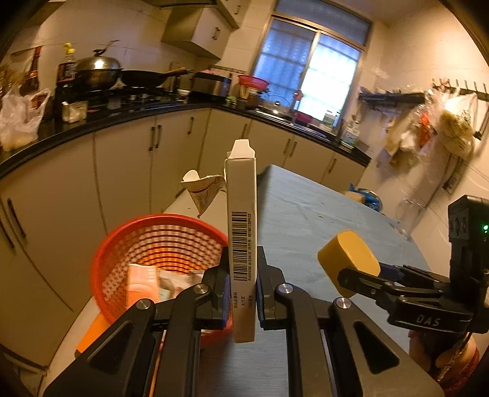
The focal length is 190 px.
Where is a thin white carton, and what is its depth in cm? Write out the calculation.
Location: (241, 232)
Edges: (228, 241), (257, 241)
Apparent size = 257 - 228 = 29 px
Actual size ~ 1.3 cm
Depth = focal length * actual size / apparent size = 190 * 1.3 / 29 = 8.5 cm
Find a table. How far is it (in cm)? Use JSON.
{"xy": [306, 214], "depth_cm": 43.3}
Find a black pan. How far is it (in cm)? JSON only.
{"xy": [144, 78], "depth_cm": 75.0}
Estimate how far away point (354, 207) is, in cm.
59.0
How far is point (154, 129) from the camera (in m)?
0.80
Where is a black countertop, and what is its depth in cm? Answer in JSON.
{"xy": [128, 118], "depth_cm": 58.1}
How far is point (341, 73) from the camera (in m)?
1.53
